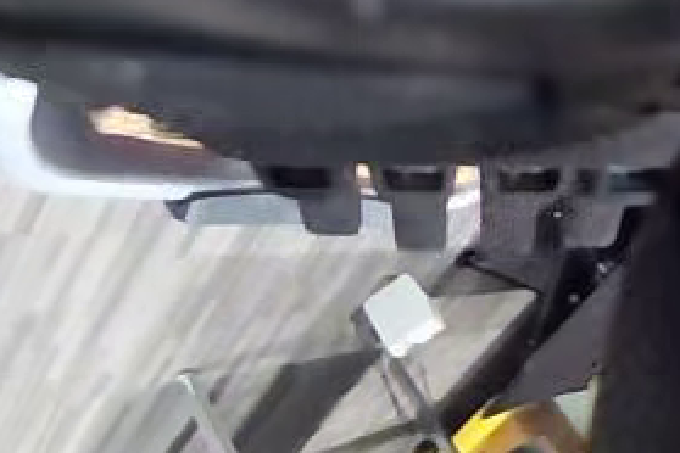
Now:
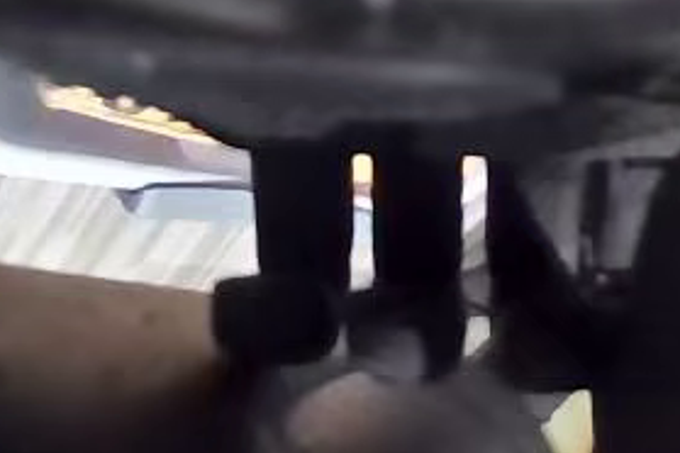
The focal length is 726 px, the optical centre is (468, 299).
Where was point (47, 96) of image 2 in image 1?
[97, 121]
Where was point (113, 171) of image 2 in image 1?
[159, 186]
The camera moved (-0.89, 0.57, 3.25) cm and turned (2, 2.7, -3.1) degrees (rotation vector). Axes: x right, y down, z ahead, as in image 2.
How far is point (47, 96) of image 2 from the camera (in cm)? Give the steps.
Match in image 1: (97, 121)
Lens distortion: small
Corrected for the turn = (97, 121) rotated by (-2, -2.7, 3.1) degrees = (66, 123)
Disparity in y = 123 - 96 = 27 px
Pixels from centre = 123 - 299 = -176 px
Depth = (focal length * move down - pixels from centre * move ahead) / disparity = (726 * 0.57 - (-176) * 3.25) / 27 = (413.82 - (-572)) / 27 = 985.82 / 27 = 36.5 cm
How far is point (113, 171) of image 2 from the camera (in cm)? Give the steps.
Match in image 1: (159, 186)
Lens distortion: small
Corrected for the turn = (159, 186) rotated by (-2, -2.7, 3.1) degrees = (126, 192)
Disparity in y = 192 - 171 = 21 px
Pixels from centre = 192 - 299 = -107 px
Depth = (focal length * move down - pixels from centre * move ahead) / disparity = (726 * 0.57 - (-107) * 3.25) / 21 = (413.82 - (-347.75)) / 21 = 761.57 / 21 = 36.3 cm
